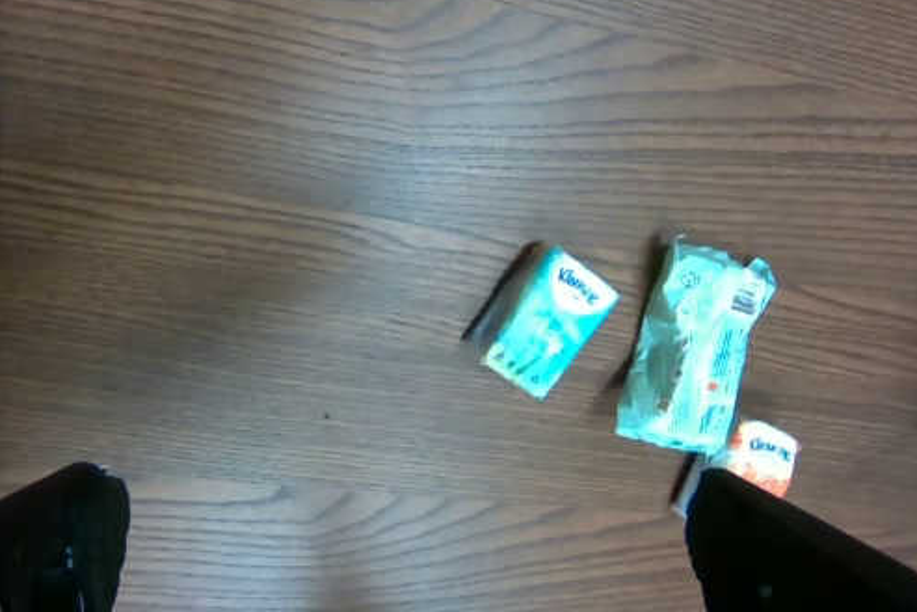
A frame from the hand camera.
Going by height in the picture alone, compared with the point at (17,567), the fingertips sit higher.
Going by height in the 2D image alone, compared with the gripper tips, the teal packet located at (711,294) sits higher.
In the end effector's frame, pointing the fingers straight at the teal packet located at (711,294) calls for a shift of 17.6 cm to the right and 8.7 cm down.
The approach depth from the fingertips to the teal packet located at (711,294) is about 23.3 cm.
